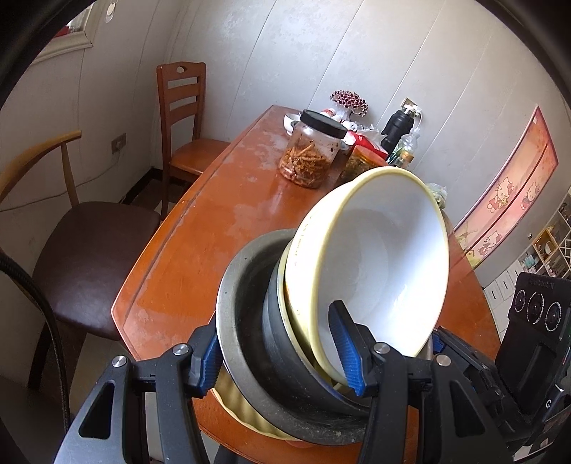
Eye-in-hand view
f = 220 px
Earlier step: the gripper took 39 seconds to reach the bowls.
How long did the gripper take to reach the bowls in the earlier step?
It took 39 seconds.

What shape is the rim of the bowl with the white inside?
The rim is round, though it looks oval from this angle.

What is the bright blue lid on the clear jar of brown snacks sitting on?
The lid on that jar is black, not bright blue, and it sits on top of the clear jar.

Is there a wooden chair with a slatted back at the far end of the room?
Yes, a wooden chair with a slatted back stands there.

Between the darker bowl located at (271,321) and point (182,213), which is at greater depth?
point (182,213)

